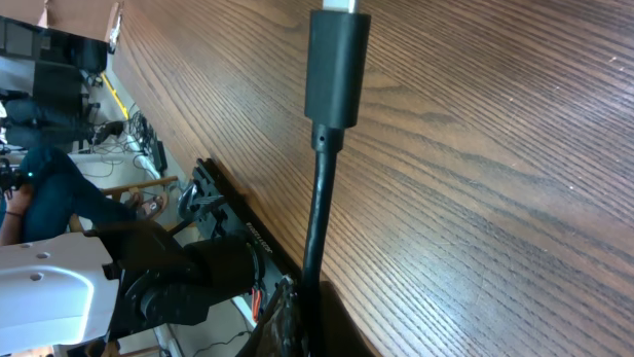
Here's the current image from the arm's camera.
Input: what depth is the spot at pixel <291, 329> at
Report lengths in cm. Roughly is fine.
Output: Around 7 centimetres.
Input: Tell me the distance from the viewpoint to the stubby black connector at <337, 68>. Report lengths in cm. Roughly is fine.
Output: Around 8 centimetres.
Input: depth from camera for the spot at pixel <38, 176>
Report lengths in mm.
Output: Around 1485 millimetres.
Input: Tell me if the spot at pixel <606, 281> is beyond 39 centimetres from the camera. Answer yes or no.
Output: No.
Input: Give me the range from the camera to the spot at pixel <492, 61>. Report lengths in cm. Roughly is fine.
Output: Around 22 centimetres.
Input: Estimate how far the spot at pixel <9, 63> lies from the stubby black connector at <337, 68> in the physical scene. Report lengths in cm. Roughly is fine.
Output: Around 396 centimetres.
